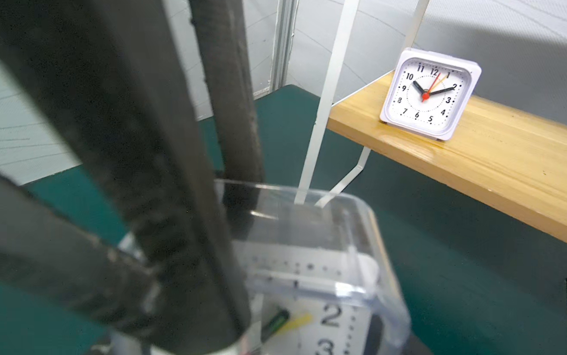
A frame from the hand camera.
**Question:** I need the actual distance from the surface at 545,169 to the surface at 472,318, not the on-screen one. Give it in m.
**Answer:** 0.179 m

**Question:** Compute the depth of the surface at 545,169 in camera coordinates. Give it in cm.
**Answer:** 26.0 cm

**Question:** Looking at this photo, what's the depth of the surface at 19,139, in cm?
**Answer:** 35.4 cm

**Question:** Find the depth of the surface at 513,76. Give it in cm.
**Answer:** 49.1 cm

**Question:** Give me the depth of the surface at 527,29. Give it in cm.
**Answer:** 45.9 cm

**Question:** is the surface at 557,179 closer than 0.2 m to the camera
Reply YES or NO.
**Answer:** NO

